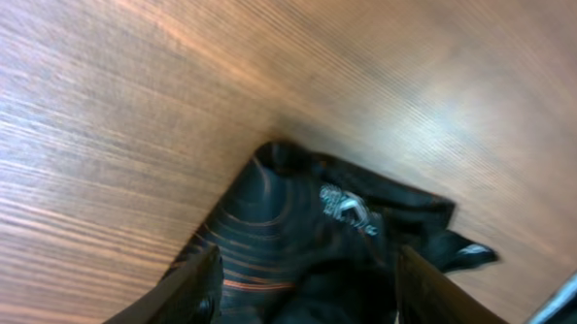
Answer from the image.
**What's the distance from my viewpoint to the dark sleeve fabric at pixel column 309, row 223? Roughly is fine. Tell me briefly.**
Estimated at 246 mm.

**Please check if the fingers are aligned to the dark sleeve fabric at pixel column 309, row 223 within 40 mm. (yes/no)**
No

